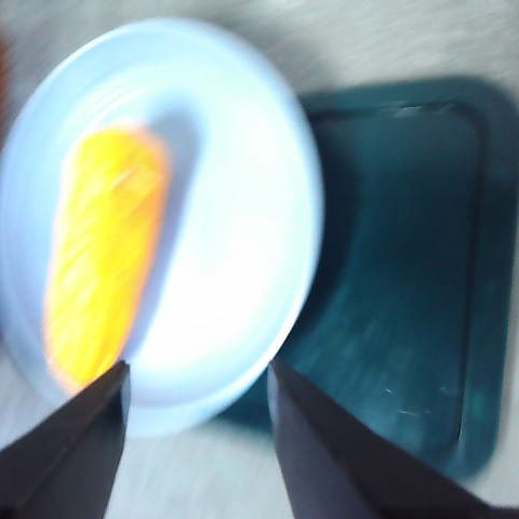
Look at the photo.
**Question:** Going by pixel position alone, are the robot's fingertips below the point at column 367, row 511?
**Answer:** no

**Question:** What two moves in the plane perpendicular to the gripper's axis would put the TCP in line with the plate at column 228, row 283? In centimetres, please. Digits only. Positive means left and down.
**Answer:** -1.4, +2.5

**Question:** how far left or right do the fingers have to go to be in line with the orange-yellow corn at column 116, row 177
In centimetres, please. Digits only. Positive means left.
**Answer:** +3.7

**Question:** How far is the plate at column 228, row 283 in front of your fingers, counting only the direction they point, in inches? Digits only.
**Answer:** 4.4

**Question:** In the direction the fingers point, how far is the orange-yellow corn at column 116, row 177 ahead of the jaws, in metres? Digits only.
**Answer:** 0.113

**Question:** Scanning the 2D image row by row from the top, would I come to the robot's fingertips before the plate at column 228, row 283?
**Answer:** no

